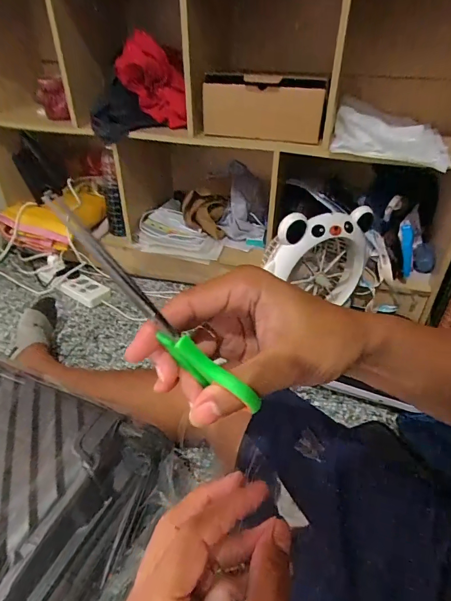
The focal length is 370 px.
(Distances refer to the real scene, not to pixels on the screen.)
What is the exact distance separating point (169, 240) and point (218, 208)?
160 mm

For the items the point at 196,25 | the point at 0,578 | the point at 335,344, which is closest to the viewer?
the point at 335,344

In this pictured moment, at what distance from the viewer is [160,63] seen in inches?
33.33

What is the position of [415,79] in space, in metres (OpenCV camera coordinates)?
(0.413, -0.482, 0.800)

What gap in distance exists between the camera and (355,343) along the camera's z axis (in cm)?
23.0

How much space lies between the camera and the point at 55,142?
3.689 ft

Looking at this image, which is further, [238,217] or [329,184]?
[238,217]

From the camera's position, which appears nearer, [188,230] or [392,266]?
[392,266]

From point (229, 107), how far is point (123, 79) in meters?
0.272

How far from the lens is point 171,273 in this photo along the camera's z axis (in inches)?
40.67

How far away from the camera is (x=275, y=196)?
87.5 centimetres

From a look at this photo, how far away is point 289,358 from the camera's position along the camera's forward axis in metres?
0.208

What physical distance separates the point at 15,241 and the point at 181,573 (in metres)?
1.099

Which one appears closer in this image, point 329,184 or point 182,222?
point 329,184

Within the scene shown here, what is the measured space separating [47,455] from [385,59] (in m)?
0.913

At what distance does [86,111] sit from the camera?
856mm

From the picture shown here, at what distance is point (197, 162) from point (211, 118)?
0.664 ft

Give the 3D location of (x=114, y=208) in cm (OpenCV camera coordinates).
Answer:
(-30.5, -25.5, 101.4)

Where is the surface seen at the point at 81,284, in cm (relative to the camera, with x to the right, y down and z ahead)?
(-39.3, -4.5, 100.5)

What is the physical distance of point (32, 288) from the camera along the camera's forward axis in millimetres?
1026

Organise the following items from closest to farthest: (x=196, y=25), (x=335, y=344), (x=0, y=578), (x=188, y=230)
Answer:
(x=335, y=344) → (x=0, y=578) → (x=196, y=25) → (x=188, y=230)

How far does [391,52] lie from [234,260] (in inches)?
21.56

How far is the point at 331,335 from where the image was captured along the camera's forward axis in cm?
22.0
